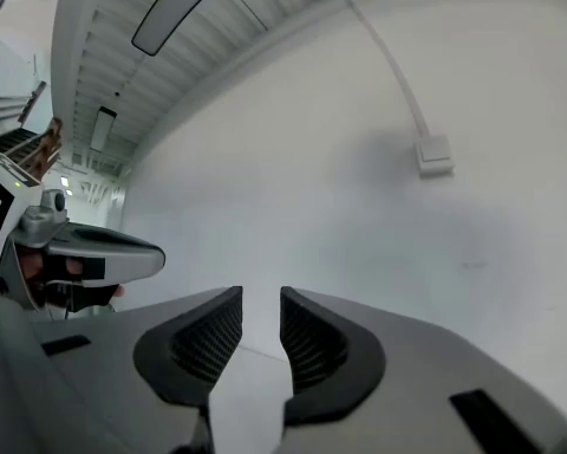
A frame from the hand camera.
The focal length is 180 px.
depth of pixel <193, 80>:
1.25 meters
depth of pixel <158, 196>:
1.22 meters
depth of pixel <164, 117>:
1.60 meters
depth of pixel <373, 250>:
0.44 meters
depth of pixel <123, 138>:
2.02 meters
